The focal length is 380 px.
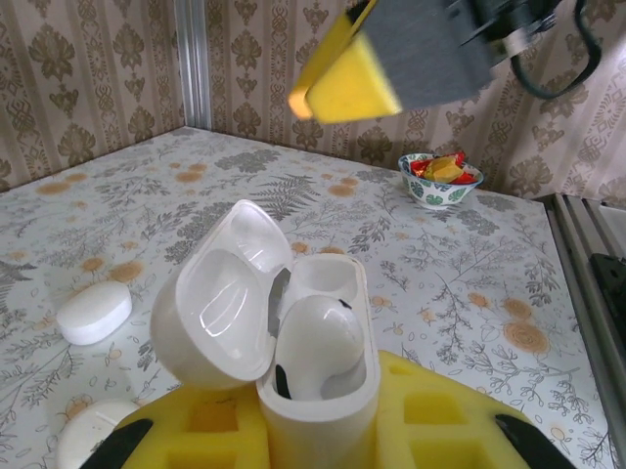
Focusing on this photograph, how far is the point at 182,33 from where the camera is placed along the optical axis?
744 mm

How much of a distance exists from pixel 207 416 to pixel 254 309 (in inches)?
0.85

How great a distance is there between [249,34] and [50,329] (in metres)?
0.63

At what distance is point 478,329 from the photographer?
1.165 feet

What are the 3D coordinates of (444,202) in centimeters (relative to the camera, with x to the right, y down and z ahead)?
(18.1, -4.6, 53.6)

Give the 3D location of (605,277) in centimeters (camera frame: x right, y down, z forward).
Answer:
(32.7, 4.8, 42.6)

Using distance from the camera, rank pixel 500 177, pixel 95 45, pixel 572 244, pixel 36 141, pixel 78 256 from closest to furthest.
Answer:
pixel 78 256 < pixel 572 244 < pixel 36 141 < pixel 95 45 < pixel 500 177

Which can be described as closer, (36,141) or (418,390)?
(418,390)

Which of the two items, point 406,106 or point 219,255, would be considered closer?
point 219,255

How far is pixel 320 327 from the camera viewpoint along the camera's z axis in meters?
0.07

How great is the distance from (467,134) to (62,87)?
65.2 centimetres

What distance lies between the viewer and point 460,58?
0.15 metres

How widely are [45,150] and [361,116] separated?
586 millimetres

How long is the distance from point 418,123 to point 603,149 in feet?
0.97

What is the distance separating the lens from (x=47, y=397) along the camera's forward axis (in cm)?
26.4

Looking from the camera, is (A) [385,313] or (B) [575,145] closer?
(A) [385,313]

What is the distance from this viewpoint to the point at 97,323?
297mm

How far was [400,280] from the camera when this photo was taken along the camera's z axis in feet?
1.34

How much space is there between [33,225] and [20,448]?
11.61 inches

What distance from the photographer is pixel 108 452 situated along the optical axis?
59mm

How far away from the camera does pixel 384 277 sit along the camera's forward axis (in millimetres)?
412

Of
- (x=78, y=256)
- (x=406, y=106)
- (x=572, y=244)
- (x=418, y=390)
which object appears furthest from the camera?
(x=572, y=244)

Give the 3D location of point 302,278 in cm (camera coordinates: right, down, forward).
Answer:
(-0.4, 1.1, 9.9)
